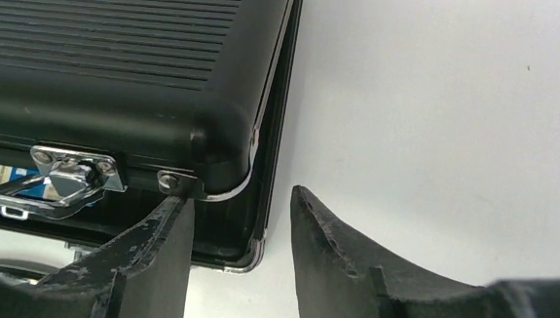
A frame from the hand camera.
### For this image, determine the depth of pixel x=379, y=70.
It's about 28.6cm away.

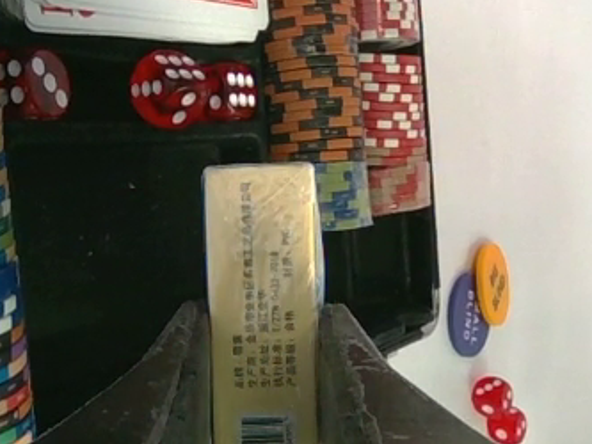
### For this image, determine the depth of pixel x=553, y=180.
It's about 55.0cm away.

